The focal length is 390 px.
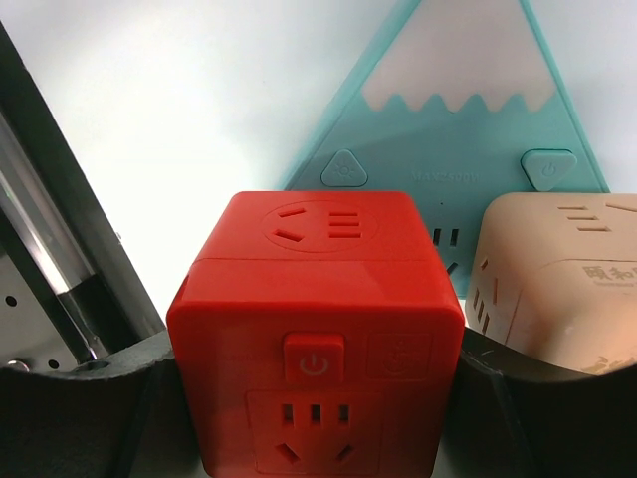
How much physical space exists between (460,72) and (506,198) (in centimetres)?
4.8

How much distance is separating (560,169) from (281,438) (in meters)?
0.134

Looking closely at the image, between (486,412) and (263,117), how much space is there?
0.131 metres

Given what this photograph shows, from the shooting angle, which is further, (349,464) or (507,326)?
(507,326)

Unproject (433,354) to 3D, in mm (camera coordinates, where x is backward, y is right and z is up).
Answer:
(-79, 22, -23)

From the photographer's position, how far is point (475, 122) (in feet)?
0.469

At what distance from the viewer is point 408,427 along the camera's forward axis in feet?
0.289

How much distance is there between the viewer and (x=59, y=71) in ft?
0.524

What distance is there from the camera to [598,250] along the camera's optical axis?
0.105 m

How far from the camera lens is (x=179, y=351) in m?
0.080

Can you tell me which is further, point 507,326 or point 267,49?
point 267,49

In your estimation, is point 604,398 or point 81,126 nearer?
point 604,398

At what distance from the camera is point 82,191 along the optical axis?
0.179m

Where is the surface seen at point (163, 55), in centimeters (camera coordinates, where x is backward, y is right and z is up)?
(-15.3, -6.3, 7.4)

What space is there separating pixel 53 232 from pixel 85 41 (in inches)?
3.53

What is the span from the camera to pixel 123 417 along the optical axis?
0.063m

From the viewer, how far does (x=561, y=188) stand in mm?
148

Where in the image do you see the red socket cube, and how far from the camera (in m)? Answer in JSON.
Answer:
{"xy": [316, 289], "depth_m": 0.078}
